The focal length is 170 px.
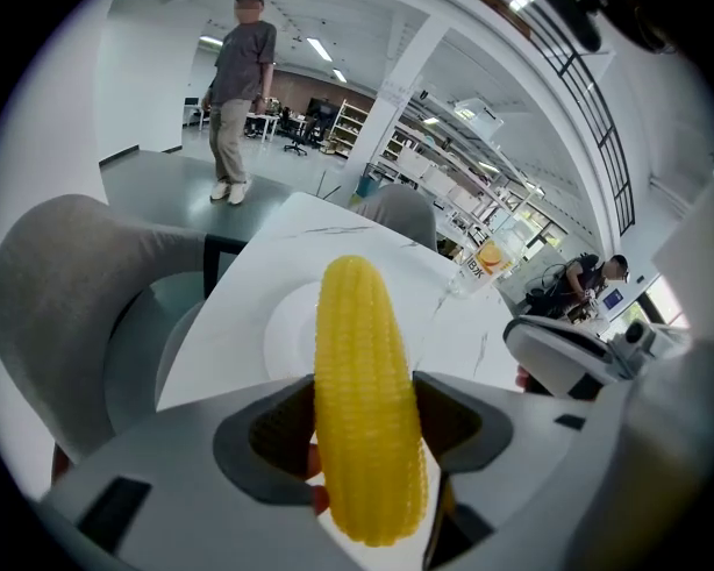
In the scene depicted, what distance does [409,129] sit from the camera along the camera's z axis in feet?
4.657

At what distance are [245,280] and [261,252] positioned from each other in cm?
4.9

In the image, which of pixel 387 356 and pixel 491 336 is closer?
pixel 387 356

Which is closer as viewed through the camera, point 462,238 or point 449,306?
point 449,306

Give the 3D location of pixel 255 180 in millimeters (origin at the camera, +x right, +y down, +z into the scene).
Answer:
(-1353, -1388, 1956)

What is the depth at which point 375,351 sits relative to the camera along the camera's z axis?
0.320ft

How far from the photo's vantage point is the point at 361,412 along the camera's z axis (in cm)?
8.3

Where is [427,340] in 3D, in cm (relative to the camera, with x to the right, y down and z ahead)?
(9.8, 7.6, 22.7)

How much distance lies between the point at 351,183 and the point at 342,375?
2048 mm

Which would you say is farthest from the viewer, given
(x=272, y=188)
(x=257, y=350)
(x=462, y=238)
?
(x=462, y=238)

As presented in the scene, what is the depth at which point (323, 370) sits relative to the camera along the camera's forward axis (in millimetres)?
97

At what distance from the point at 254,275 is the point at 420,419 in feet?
0.672

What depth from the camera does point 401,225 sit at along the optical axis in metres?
0.701

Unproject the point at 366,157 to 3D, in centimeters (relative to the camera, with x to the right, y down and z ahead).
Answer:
(9.3, -131.6, 157.2)

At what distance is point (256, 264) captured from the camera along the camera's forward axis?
19.3 cm

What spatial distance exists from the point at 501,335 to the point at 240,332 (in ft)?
1.611

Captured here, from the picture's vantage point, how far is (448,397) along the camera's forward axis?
0.234 feet

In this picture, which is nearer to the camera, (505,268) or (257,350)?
(257,350)

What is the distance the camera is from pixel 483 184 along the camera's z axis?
164.7cm

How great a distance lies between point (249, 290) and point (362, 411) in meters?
0.157

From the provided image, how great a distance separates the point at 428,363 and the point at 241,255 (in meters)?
0.269

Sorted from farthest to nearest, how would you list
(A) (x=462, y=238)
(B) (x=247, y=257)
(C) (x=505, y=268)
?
(A) (x=462, y=238), (C) (x=505, y=268), (B) (x=247, y=257)

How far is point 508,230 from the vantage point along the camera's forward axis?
25.4 centimetres
